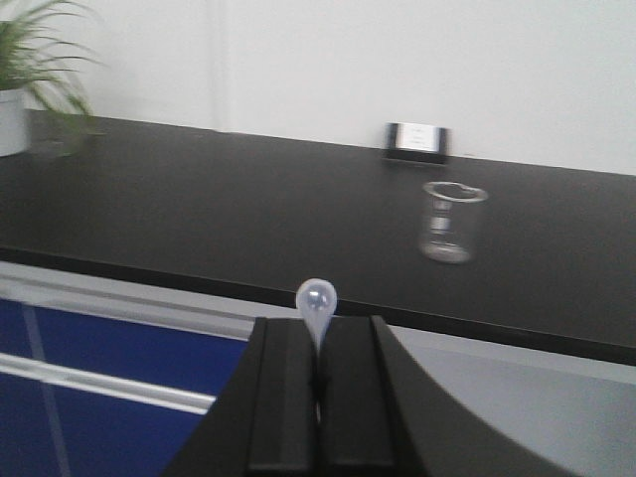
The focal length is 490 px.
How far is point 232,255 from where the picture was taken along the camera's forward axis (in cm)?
66.1

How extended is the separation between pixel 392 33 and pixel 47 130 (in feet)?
2.79

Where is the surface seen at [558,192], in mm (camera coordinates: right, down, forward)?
(491, -63, 1005)

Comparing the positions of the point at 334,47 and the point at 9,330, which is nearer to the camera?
the point at 9,330

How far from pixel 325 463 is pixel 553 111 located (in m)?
1.25

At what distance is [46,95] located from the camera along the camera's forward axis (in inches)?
46.45

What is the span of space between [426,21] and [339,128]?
321 mm

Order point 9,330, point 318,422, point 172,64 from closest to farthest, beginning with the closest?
point 318,422 → point 9,330 → point 172,64

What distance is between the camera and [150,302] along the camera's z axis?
64.7 cm

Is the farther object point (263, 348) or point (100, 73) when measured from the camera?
point (100, 73)

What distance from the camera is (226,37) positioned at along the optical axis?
1223mm

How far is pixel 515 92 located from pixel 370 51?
354 millimetres

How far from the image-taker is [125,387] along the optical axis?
718mm

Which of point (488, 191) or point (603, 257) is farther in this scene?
point (488, 191)

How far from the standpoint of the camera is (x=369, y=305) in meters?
0.57

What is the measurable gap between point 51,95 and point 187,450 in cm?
132.3

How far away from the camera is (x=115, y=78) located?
131.5 cm

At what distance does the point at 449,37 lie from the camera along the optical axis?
3.728ft

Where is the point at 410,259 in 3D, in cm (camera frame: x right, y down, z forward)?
(13.0, 5.1, 68.4)

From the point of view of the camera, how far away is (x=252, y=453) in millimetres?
73

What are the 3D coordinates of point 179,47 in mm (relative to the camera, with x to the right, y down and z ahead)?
(-351, -448, 1253)

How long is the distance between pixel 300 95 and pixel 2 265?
0.80 meters

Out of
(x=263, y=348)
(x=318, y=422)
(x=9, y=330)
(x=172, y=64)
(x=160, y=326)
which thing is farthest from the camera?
(x=172, y=64)
